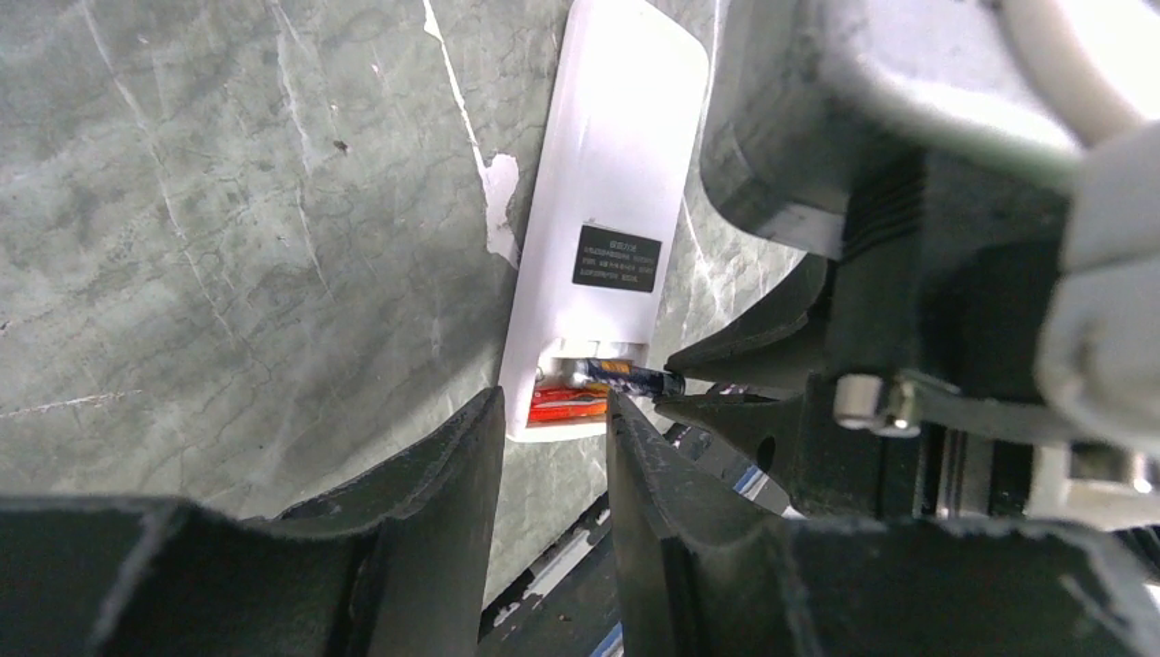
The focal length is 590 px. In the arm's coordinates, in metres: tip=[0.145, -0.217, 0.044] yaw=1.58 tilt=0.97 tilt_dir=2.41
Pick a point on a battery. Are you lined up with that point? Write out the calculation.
Battery: pixel (590, 372)
Where the gripper would land if lowered vertically: (472, 370)
Error right in the picture ≈ 0.033 m
Error up in the picture ≈ -0.003 m
Picture right, in the arm's axes = (cos(yaw), sin(yaw)) = (cos(1.58), sin(1.58)) = (-0.009, 1.000)
Picture up, in the arm's axes = (-sin(yaw), cos(yaw)) = (-1.000, -0.009)
Move = error right × picture right + error up × picture up = 0.033 × (-0.009, 1.000) + (-0.003) × (-1.000, -0.009) = (0.003, 0.033) m
Goal = tip + move = (0.145, -0.217) + (0.003, 0.033) = (0.148, -0.184) m
Distance to move = √(0.003² + 0.033²) = 0.033 m
Lined up (within 0.02 m)? 0.033 ≥ 0.02, so no
